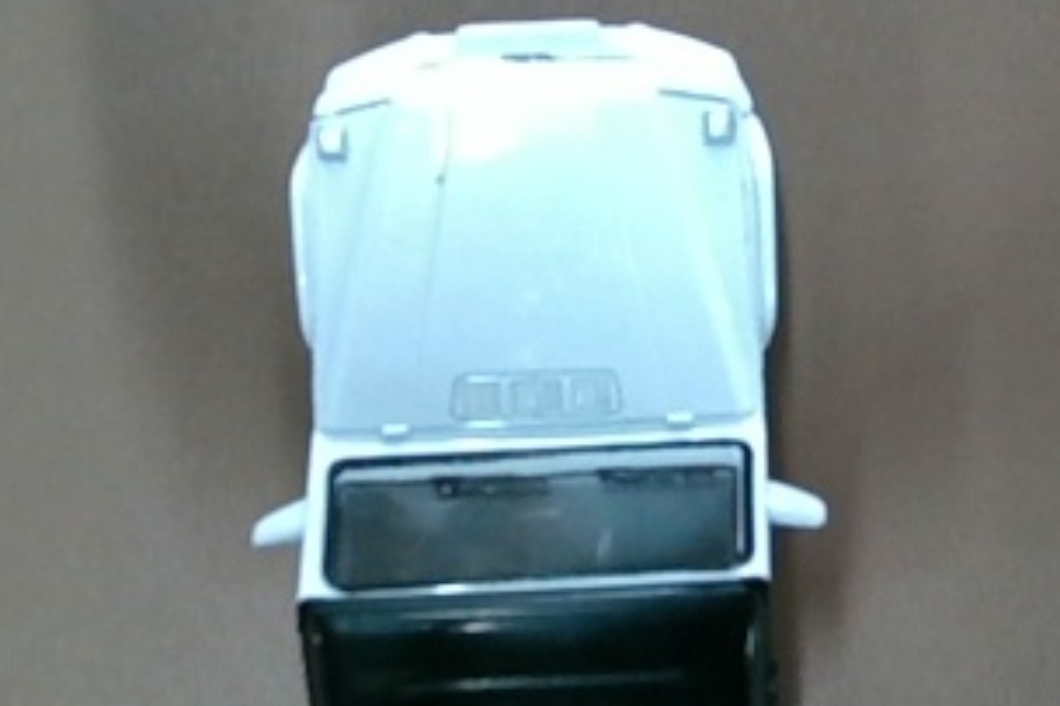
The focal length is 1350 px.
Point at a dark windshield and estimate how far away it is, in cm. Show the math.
Position in the image: (606, 509)
Edge pixels: (329, 529), (741, 505)
Size in pixels = sqrt((741 - 329)**2 + (529 - 505)**2) = 413 px
Actual size ~ 3.9 cm
Depth = focal length * actual size / size in pixels = 1350 * 3.9 / 413 = 12.7 cm
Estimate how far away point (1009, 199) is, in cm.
16.8
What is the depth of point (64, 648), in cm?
17.3
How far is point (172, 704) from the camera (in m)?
0.175
